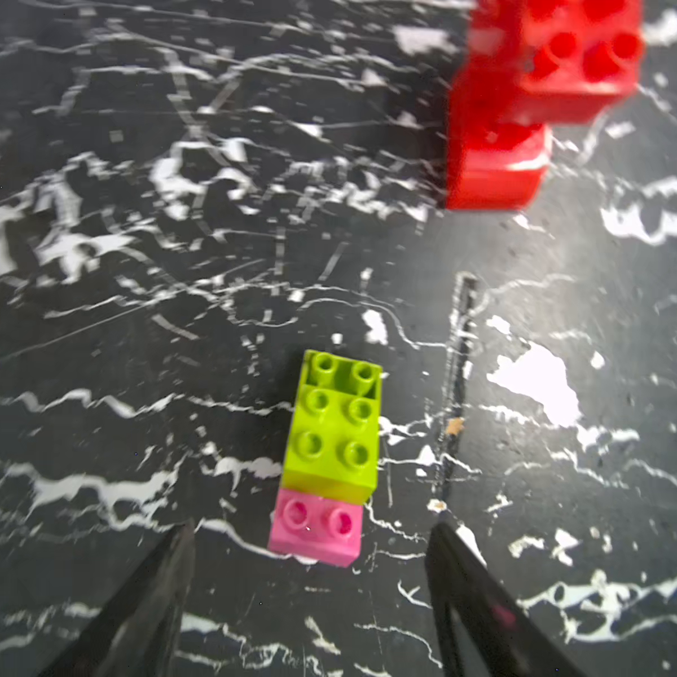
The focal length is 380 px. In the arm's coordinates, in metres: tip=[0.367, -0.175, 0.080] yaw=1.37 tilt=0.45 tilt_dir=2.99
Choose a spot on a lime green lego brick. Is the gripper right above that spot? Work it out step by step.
Lime green lego brick: at (330, 459)
Going straight down, the gripper lands at: (314, 489)
Gap right in the picture ≈ 0.005 m
Gap up in the picture ≈ 0.009 m
Picture right, in the arm's axes = (cos(yaw), sin(yaw)) = (cos(1.37), sin(1.37)) = (0.199, 0.980)
Picture up, in the arm's axes = (-sin(yaw), cos(yaw)) = (-0.980, 0.199)
Move = gap right × picture right + gap up × picture up = 0.005 × (0.199, 0.980) + 0.009 × (-0.980, 0.199) = (-0.008, 0.007) m
Goal = tip + move = (0.367, -0.175) + (-0.008, 0.007) = (0.359, -0.168) m
Length of the move = √((-0.008)² + 0.007²) = 0.011 m
Lined up (within 0.02 m)? 0.011 < 0.02, so yes
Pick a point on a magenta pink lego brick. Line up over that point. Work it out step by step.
Magenta pink lego brick: at (315, 525)
Going straight down, the gripper lands at: (314, 489)
Gap right in the picture ≈ 0.001 m
Gap up in the picture ≈ -0.014 m
Picture right, in the arm's axes = (cos(yaw), sin(yaw)) = (cos(1.37), sin(1.37)) = (0.199, 0.980)
Picture up, in the arm's axes = (-sin(yaw), cos(yaw)) = (-0.980, 0.199)
Move = gap right × picture right + gap up × picture up = 0.001 × (0.199, 0.980) + (-0.014) × (-0.980, 0.199) = (0.014, -0.002) m
Goal = tip + move = (0.367, -0.175) + (0.014, -0.002) = (0.381, -0.177) m
Length of the move = √(0.014² + (-0.002)²) = 0.014 m
Lined up before the move (within 0.02 m)? 0.014 < 0.02, so yes
